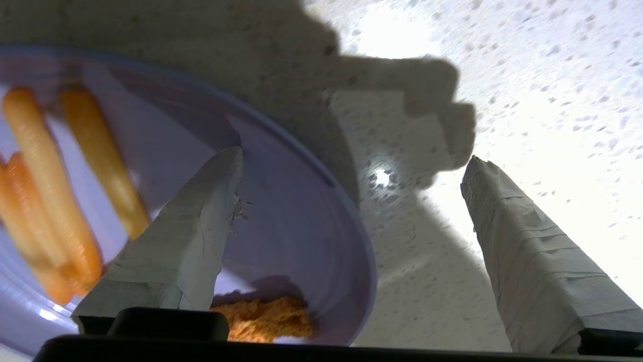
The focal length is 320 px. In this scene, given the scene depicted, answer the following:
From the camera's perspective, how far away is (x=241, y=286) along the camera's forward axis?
0.553 ft

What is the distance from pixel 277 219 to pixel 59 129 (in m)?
0.093

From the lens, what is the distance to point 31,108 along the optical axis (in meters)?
0.118

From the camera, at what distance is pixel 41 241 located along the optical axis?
0.460ft

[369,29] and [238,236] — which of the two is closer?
[369,29]

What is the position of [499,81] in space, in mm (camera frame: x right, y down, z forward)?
(65, -37, 118)

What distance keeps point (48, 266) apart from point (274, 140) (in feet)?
0.401

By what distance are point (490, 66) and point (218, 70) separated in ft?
0.322

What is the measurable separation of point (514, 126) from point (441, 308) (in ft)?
0.391

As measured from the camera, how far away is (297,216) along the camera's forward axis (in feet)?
0.471

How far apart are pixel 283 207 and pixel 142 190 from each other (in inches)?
2.39

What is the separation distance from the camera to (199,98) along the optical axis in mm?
117

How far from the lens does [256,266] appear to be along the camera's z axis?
0.529 ft

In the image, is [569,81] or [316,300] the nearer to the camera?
[569,81]

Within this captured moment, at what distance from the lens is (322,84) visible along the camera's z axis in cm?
12.0

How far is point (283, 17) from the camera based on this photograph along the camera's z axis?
0.108 m

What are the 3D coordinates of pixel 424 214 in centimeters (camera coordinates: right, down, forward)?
(4.8, 1.5, 15.4)

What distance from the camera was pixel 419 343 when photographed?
216 mm

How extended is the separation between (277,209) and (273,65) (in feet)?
0.197

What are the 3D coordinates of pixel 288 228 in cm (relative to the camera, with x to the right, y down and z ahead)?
(-1.6, 2.1, 14.8)
